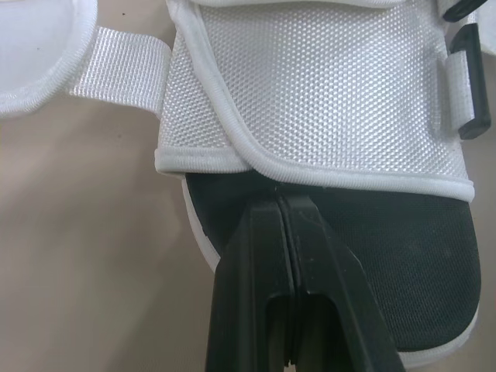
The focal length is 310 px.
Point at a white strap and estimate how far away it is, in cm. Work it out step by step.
Position in the image: (125, 69)
Endpoints: (85, 59), (166, 78)
Size in pixels = √((166 − 85)² + (78 − 59)²) = 83 px
True size ≈ 2.6 cm
Distance from the camera = focal length × true size ÷ size in pixels = 310 × 2.6 ÷ 83 = 9.7 cm
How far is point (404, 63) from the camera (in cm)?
9.9
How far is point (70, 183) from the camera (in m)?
0.120
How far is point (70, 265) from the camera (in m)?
0.104
